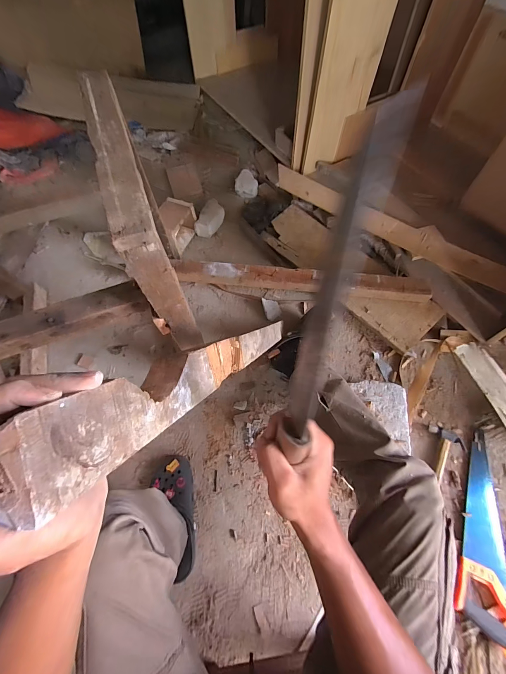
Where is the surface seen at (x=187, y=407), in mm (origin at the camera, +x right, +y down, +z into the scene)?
(-67, 73, 299)

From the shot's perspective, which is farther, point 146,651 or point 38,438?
point 146,651

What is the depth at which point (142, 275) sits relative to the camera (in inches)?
17.41

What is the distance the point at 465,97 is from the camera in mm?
1220

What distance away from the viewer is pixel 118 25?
60.14 inches

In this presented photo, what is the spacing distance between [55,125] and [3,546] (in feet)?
6.571

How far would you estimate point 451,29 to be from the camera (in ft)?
3.443

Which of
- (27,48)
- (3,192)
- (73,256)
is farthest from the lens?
(27,48)

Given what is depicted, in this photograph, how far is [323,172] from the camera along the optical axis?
1173 millimetres

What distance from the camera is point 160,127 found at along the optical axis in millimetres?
1459

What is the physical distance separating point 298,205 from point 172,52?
1360 millimetres

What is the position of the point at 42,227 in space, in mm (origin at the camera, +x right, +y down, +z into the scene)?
(-832, -433, 1154)

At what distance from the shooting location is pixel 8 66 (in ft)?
5.056

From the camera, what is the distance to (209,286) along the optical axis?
3.390 ft

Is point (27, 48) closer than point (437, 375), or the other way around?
point (437, 375)

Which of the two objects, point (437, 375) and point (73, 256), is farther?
point (73, 256)

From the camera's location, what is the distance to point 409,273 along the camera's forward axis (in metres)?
0.977

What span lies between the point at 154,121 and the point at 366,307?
1407 mm

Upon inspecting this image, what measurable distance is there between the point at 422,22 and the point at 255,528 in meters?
1.664

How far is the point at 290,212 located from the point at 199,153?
2.048 feet

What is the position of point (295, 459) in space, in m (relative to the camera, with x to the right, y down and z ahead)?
(0.041, 0.119, 0.281)

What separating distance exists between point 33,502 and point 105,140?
545 millimetres

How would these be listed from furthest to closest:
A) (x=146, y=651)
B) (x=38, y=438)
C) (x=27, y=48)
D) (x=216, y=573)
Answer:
(x=27, y=48)
(x=216, y=573)
(x=146, y=651)
(x=38, y=438)
